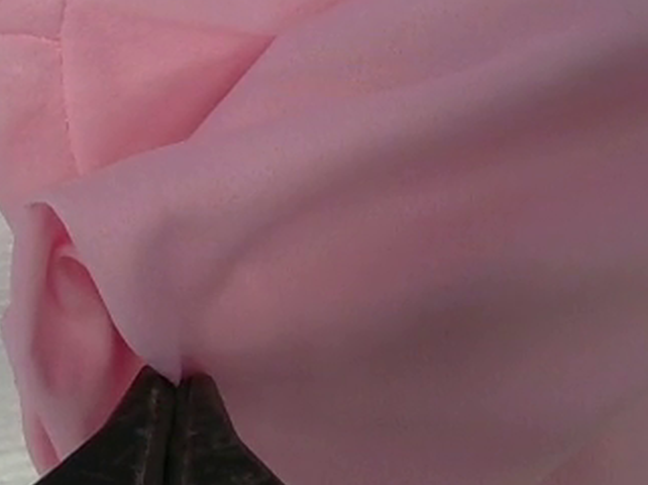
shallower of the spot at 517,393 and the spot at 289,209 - The spot at 289,209.
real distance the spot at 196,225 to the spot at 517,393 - 3.2 inches.
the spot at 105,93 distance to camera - 6.5 inches.
